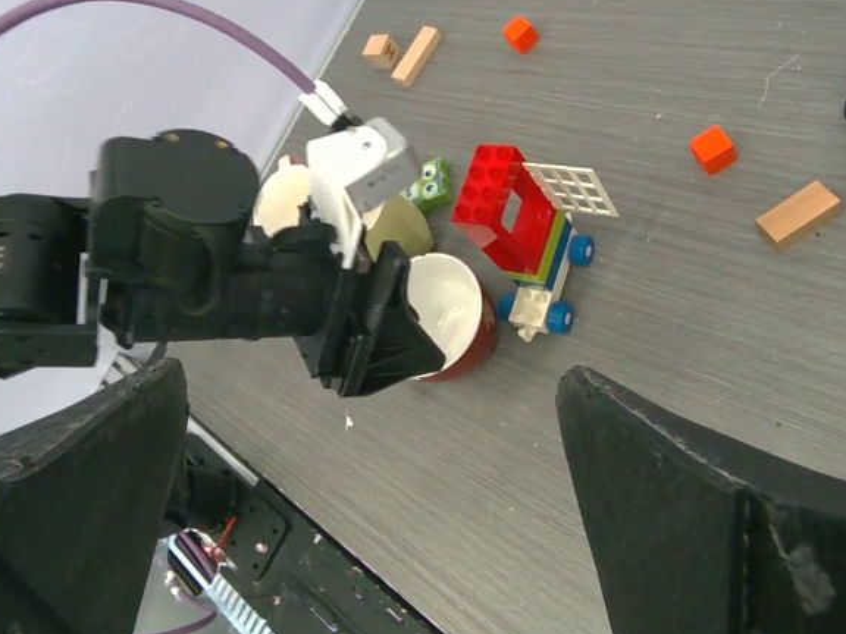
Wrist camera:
(1) For the next grasp on the red mug, shift left or shift right?
Solution: right
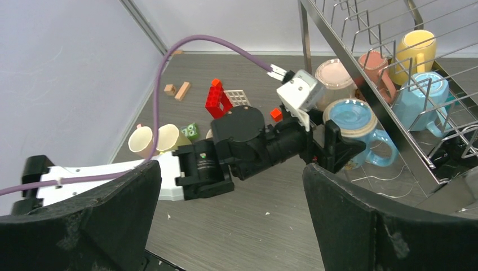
(2) For the next grasp on the light blue cup at pixel 349,111, shift left or shift right?
Solution: right
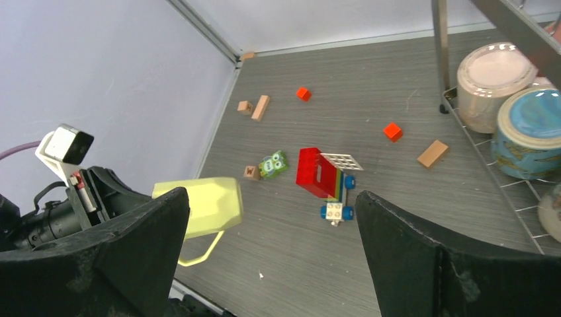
(3) For the next grasp on the dish rack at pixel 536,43, shift left or shift right?
Solution: right
